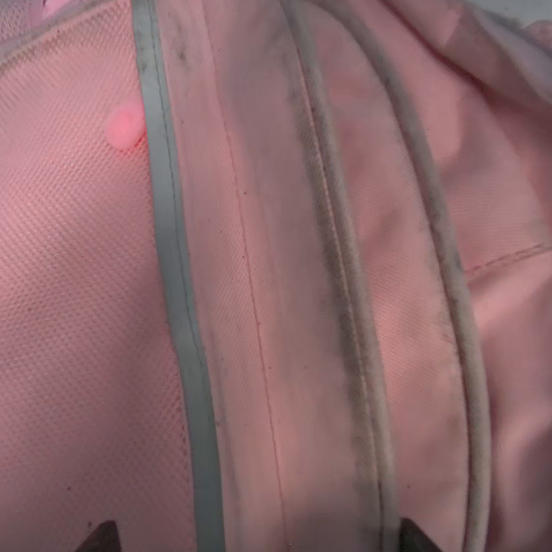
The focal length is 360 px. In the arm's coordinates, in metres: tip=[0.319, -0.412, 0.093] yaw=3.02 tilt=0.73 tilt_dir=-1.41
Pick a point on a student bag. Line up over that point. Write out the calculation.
Student bag: at (61, 310)
Spot straight below the gripper: (247, 537)
Error right in the image ≈ -0.063 m
Error up in the image ≈ 0.062 m
Image right, in the arm's axes = (cos(yaw), sin(yaw)) = (cos(3.02), sin(3.02)) = (-0.993, 0.121)
Image up, in the arm's axes = (-sin(yaw), cos(yaw)) = (-0.121, -0.993)
Move = error right × image right + error up × image up = -0.063 × (-0.993, 0.121) + 0.062 × (-0.121, -0.993) = (0.055, -0.069) m
Target = tip + move = (0.319, -0.412) + (0.055, -0.069) = (0.374, -0.481) m
Distance to move = √(0.055² + (-0.069)²) = 0.088 m
Lined up before moving (within 0.02 m)? 0.088 ≥ 0.02, so no
